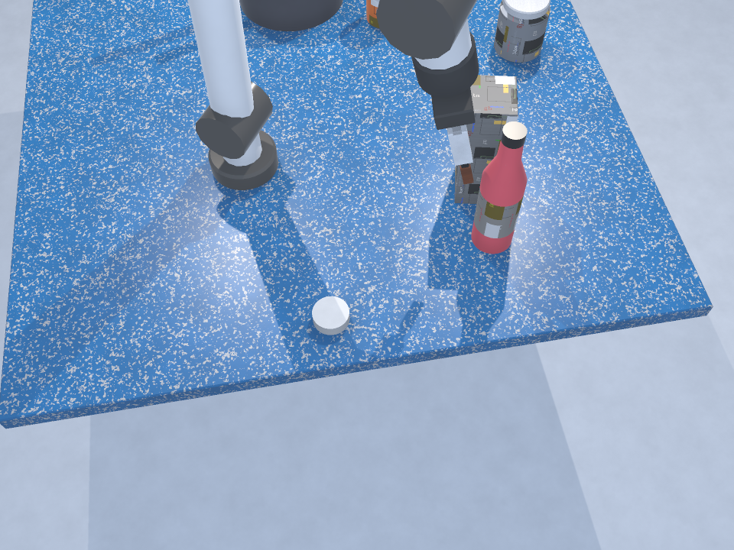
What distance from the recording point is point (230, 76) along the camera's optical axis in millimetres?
1025

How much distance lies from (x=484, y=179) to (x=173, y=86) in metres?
0.599

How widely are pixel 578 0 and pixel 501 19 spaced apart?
4.741 ft

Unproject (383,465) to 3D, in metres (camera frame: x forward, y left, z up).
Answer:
(1.746, -0.037, -0.429)

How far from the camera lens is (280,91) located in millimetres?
1312

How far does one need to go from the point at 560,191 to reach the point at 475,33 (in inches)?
14.59

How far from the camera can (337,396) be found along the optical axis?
1.834 metres

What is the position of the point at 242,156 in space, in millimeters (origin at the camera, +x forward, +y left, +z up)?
(1163, 186, 178)

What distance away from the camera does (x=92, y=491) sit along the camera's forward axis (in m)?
1.723

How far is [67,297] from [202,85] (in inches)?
17.34

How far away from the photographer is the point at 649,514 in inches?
66.21

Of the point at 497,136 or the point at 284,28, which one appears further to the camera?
the point at 284,28

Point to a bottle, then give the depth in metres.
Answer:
(501,192), 1.015 metres

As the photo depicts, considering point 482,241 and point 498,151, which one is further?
point 482,241

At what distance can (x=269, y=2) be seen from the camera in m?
1.339

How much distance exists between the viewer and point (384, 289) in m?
1.105

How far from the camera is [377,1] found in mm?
759

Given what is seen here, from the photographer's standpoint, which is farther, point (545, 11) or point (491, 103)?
point (545, 11)
